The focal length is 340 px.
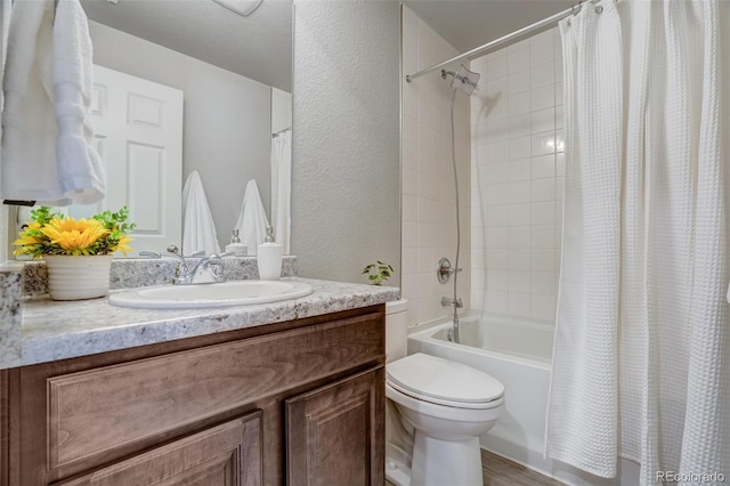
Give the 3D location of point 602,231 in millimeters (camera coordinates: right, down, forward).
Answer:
(823, -41, 1186)

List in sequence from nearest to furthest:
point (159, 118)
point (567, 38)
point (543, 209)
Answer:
point (159, 118) → point (567, 38) → point (543, 209)

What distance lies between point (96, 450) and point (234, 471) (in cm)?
23

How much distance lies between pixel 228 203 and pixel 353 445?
85 cm

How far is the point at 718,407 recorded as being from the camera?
967 millimetres

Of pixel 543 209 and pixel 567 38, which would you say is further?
pixel 543 209

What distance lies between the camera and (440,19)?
6.74ft

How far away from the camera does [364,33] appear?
170 centimetres

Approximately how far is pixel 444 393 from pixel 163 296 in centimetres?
96

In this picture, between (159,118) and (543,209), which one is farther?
(543,209)

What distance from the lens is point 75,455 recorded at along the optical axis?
1.55 feet

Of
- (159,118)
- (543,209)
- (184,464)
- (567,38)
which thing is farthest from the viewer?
(543,209)

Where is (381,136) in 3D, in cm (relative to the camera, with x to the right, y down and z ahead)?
(9, -56, 179)

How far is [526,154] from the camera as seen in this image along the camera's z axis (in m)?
2.24

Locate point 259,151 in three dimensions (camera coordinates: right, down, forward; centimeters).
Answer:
(-40, -34, 129)

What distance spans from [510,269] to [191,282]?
197 centimetres

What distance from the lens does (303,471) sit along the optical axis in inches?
28.4

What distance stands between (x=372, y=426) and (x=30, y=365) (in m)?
0.71

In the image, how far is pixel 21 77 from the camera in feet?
1.91

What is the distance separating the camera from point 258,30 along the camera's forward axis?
1.31m

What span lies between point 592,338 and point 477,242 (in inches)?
51.7

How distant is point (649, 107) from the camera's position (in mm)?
1130

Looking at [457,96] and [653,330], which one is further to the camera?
[457,96]
